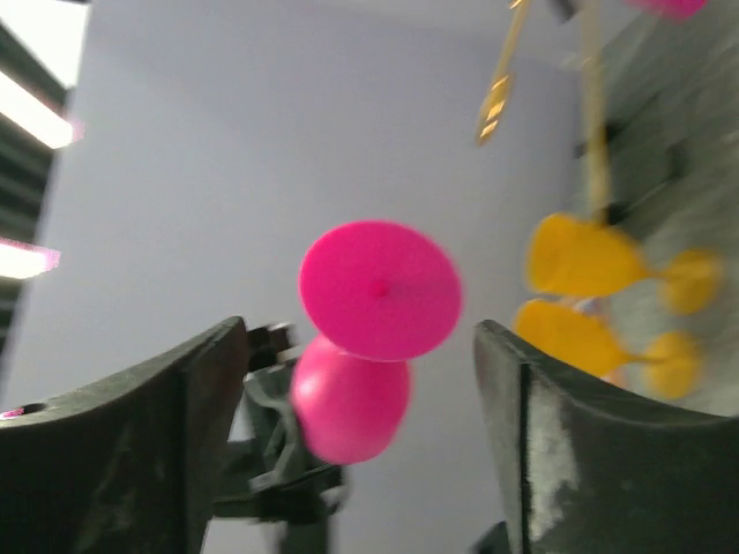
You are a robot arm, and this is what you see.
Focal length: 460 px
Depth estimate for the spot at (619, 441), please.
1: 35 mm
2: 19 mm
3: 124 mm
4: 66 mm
4: 66 mm
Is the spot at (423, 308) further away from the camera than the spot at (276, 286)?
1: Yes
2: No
2: No
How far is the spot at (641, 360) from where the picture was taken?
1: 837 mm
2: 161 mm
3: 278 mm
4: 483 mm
4: 483 mm
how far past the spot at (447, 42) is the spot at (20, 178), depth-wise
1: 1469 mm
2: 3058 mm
1: 1469 mm
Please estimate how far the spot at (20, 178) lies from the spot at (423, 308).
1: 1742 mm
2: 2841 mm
2: 2841 mm
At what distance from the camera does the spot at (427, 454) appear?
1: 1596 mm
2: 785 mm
2: 785 mm
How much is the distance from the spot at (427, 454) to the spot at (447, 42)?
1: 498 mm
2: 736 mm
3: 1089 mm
2: 736 mm
